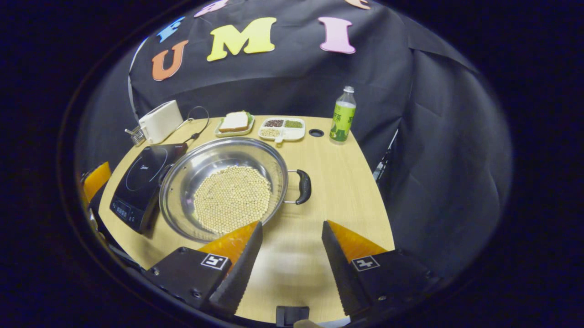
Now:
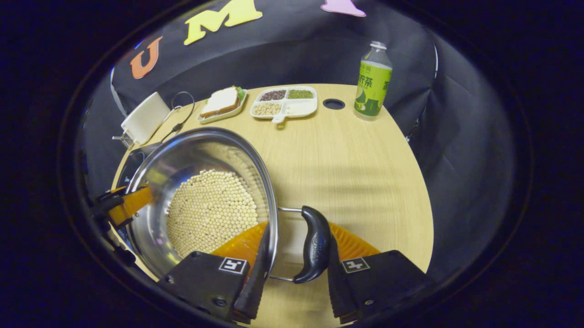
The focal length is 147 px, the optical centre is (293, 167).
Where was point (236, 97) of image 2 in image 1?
[247, 120]
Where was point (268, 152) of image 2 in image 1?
hidden
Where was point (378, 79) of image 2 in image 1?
[344, 116]
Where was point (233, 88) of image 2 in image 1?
[244, 113]
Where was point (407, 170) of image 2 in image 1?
[362, 174]
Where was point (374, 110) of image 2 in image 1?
[342, 137]
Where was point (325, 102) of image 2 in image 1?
[310, 131]
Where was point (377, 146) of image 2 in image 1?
[342, 160]
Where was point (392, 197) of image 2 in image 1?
[349, 188]
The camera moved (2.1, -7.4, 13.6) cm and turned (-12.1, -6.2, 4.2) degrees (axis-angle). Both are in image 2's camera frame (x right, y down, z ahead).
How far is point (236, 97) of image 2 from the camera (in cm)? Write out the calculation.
In image 1: (247, 120)
Lens distortion: too large to triangulate
Depth ≈ 35.5 cm
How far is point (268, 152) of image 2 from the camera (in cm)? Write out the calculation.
In image 1: hidden, so can't triangulate
Depth ≈ 26.7 cm
